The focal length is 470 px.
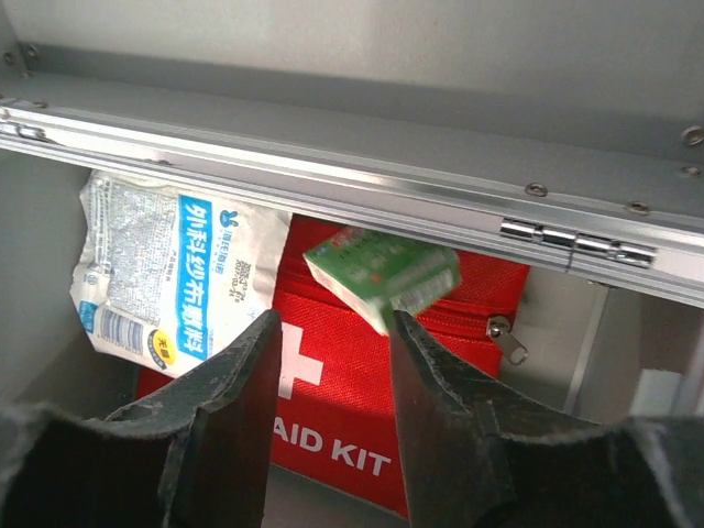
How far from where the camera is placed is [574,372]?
0.211 metres

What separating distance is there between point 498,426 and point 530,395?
0.553 feet

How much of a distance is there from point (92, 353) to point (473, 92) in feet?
0.776

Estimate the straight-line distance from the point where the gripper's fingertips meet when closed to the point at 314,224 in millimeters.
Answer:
80

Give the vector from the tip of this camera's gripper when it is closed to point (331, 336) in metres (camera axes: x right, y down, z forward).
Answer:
(-0.003, 0.014, 0.056)

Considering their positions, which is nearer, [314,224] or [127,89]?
[127,89]

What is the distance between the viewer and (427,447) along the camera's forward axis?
3.29 inches

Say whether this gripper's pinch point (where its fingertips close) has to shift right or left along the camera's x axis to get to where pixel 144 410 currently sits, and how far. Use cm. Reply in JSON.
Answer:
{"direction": "left", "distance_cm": 2.7}

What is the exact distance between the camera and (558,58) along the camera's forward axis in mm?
118

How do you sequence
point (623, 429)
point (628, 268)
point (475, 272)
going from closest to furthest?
point (623, 429) → point (628, 268) → point (475, 272)

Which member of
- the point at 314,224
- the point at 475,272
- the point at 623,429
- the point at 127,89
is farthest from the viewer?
the point at 314,224

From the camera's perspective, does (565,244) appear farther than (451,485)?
Yes

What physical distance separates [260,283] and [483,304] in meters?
0.092

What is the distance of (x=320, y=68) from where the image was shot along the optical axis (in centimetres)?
14.3

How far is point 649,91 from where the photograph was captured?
0.115m

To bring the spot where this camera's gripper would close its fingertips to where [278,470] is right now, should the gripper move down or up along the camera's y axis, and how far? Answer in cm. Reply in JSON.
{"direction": "down", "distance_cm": 9.3}

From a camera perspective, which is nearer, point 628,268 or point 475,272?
point 628,268

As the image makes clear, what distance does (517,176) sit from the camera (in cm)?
11.3

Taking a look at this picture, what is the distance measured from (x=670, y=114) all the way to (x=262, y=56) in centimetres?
11.4

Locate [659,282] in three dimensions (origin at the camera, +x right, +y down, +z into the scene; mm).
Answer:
(64, 4, 99)

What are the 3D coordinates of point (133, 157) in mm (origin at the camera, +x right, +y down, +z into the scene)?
(-66, -32, 141)

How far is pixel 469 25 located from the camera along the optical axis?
0.123m

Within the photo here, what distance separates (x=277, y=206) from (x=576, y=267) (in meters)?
0.074

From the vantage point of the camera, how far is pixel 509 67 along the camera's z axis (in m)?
0.124

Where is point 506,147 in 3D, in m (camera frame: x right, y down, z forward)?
(0.041, -0.031, 0.126)

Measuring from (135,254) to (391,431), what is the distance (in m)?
0.140

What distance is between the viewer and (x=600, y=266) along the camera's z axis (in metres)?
0.102
